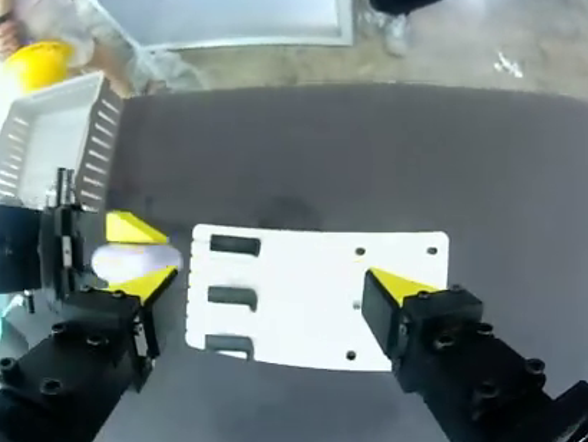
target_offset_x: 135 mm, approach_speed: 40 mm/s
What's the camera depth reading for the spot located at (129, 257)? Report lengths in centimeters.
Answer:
16.5
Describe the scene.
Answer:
A white panel with slots and small holes lies on a dark grey surface, with black gripper parts with yellow tips reaching in from below. A pale, rounded object sits between yellow tips on the left. A light slatted basket, a bright yellow object and part of a large pale tray are visible toward the top.
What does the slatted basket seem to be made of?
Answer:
Plastic
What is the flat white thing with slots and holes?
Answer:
It looks like a flat panel or board with rounded corners.
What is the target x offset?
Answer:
The target x offset is 135 mm.
